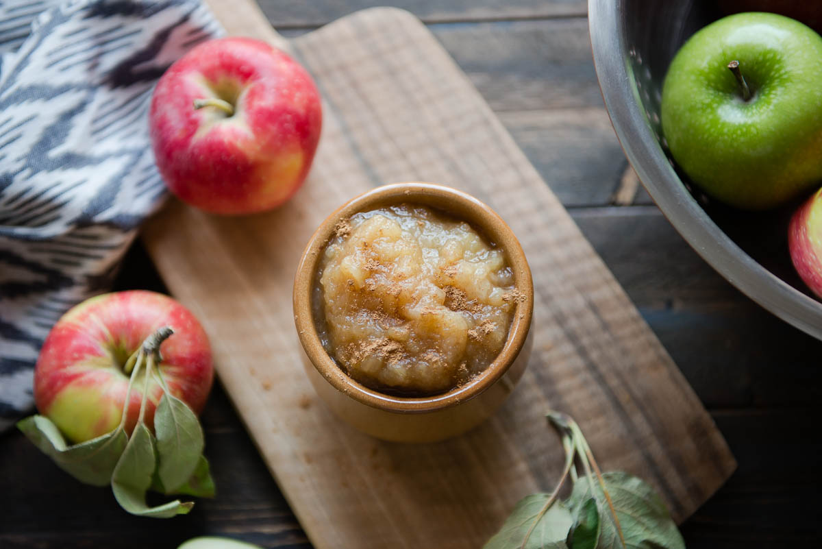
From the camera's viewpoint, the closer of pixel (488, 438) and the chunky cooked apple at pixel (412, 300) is the chunky cooked apple at pixel (412, 300).
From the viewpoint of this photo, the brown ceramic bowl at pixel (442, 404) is 40 cm away.
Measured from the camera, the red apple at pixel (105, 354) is 46 cm away.
